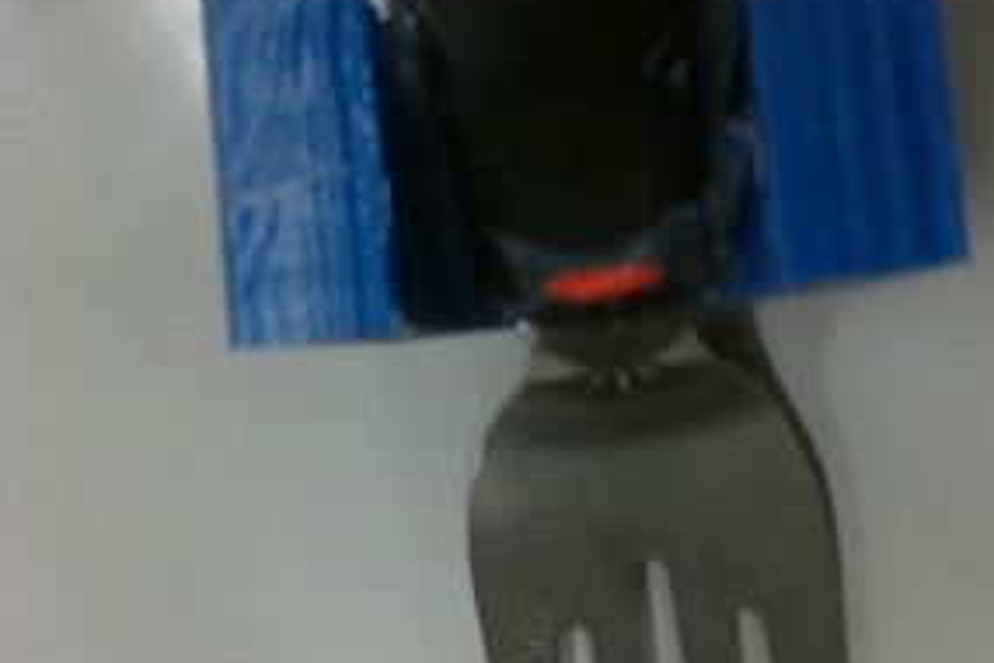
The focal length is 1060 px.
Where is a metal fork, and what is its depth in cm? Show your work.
Pixel: (636, 451)
Edges: (474, 537), (832, 515)
Size in the image = √((832 − 474)² + (537 − 515)²) = 359 px
Physical size ≈ 4.2 cm
Depth = focal length × physical size ÷ size in the image = 1060 × 4.2 ÷ 359 = 12.4 cm
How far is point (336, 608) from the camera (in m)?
0.133
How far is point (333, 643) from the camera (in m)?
0.134
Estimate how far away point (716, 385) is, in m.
0.119
